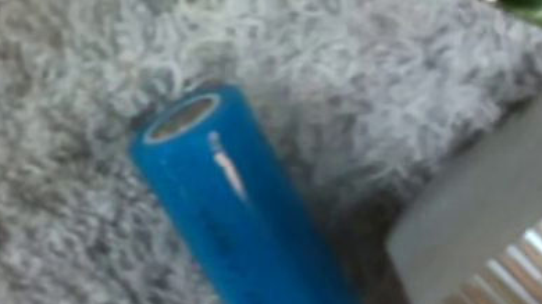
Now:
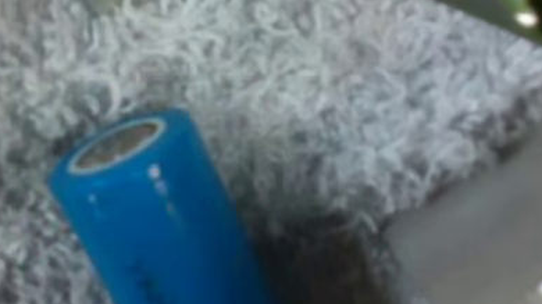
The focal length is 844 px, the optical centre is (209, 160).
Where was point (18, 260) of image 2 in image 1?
[109, 218]
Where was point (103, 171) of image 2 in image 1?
[171, 140]
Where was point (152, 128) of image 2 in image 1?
[209, 102]
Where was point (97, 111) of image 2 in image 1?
[164, 92]
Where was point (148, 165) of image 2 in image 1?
[207, 132]
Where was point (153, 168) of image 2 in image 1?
[212, 134]
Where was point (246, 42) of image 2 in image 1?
[284, 24]
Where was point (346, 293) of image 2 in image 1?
[386, 231]
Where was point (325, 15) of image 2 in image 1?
out of view
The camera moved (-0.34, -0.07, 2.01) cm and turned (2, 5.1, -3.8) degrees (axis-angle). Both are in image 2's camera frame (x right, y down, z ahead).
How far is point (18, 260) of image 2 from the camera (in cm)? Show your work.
In image 1: (109, 218)
Lens distortion: small
Without the rotation = (109, 218) rotated by (-2, -5.1, 3.8) degrees = (27, 239)
Parallax in y = 239 − 260 = -21 px
Pixels from centre = 239 − 160 = 79 px
Depth = (focal length × move down − pixels from centre × move ahead) / parallax = (844 × (-0.07) − 79 × 2.01) / (-21) = (-59.08 − 158.79) / (-21) = -217.87 / (-21) = 10.4 cm
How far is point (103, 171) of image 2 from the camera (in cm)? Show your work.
In image 1: (171, 140)
Lens distortion: small
Without the rotation = (171, 140) rotated by (-2, -5.1, 3.8) degrees = (96, 164)
Parallax in x = 96 − 103 = -7 px, too small to triangulate
Depth ≈ 8.0 cm
